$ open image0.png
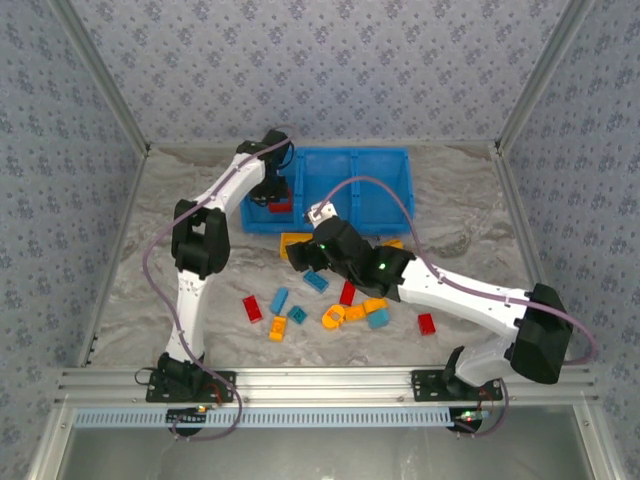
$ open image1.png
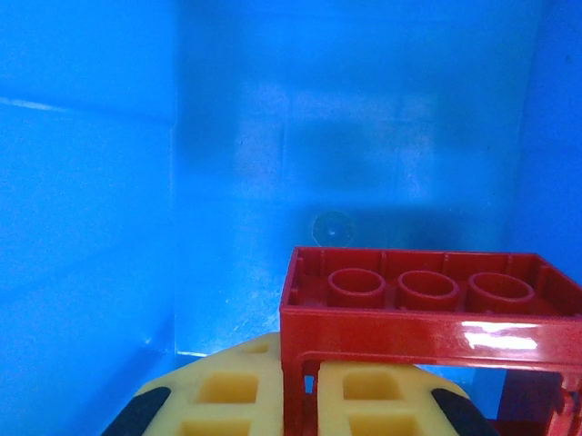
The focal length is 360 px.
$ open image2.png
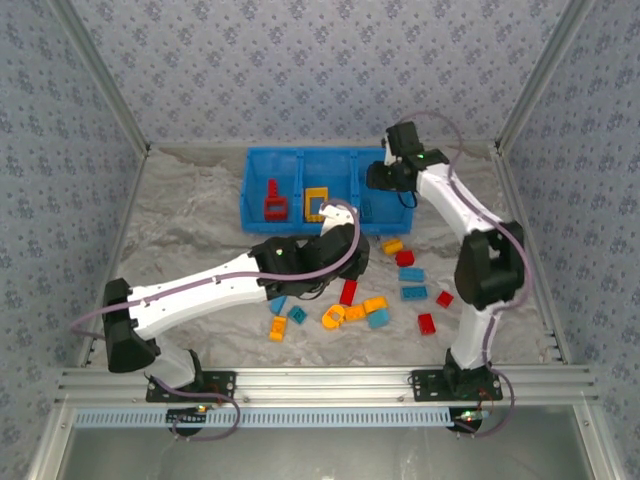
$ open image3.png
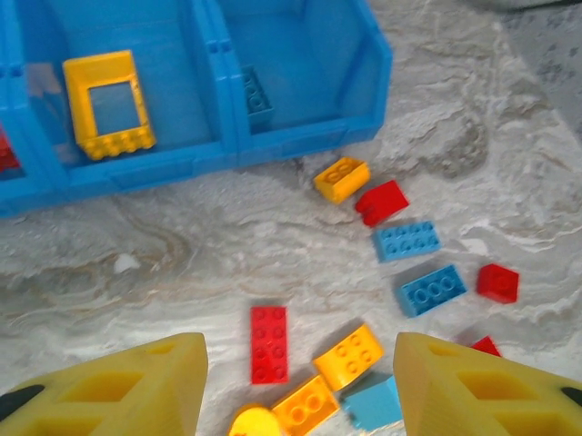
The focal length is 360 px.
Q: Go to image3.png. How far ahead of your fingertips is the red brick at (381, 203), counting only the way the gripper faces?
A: 26.2 cm ahead.
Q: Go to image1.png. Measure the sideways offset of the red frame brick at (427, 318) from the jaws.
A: Roughly 2.3 cm right.
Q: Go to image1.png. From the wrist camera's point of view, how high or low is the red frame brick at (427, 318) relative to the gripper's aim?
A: Just 2.7 cm up.
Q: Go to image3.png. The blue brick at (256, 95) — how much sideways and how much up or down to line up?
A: The move is 4.8 cm left and 2.5 cm up.
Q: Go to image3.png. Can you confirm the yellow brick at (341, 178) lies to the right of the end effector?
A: yes
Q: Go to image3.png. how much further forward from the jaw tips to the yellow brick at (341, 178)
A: The yellow brick at (341, 178) is 27.5 cm ahead.
